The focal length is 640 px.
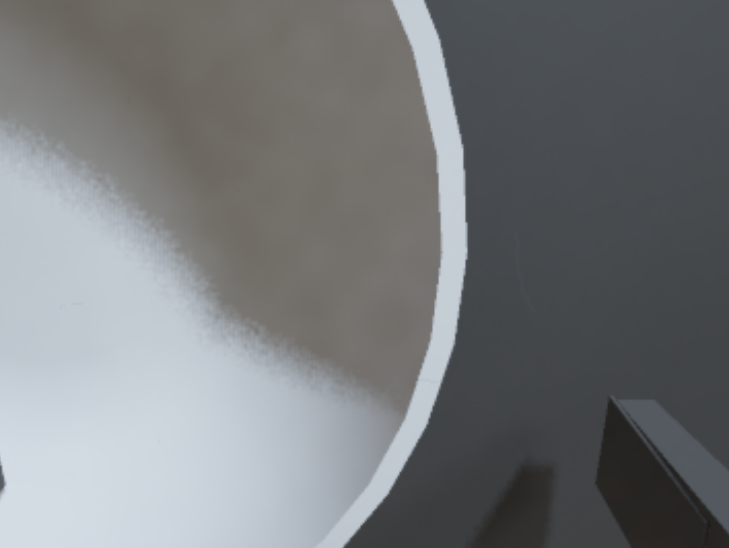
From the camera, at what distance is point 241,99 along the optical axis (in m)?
0.099

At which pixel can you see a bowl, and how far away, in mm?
[141, 254], 109 mm

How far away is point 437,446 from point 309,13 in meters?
0.081

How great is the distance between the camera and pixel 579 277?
0.371 ft

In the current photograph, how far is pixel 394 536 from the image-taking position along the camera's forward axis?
130 millimetres

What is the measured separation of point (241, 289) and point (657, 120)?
0.244 ft

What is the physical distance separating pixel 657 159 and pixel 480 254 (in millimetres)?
33

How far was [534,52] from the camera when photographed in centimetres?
10.2

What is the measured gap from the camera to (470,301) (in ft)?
0.376

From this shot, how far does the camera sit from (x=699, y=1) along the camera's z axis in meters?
0.100

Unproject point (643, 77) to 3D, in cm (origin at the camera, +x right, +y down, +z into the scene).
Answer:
(4.5, -3.1, 10.3)

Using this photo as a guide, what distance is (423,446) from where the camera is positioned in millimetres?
123

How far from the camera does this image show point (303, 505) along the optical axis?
0.316 feet

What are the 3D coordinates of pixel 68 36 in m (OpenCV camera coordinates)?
(-0.045, -0.036, 0.099)
